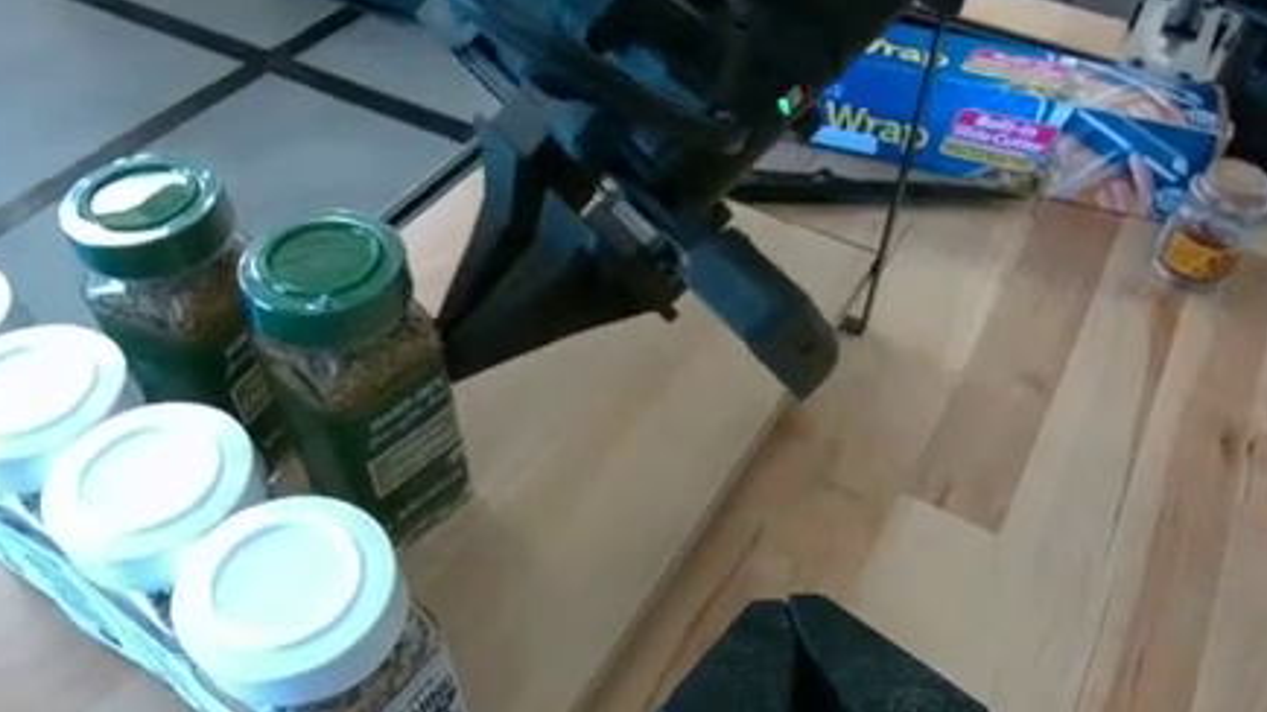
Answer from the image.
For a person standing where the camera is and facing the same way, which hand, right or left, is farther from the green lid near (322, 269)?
right
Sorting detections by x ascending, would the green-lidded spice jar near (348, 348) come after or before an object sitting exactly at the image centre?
before
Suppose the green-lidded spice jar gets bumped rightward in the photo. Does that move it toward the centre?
yes
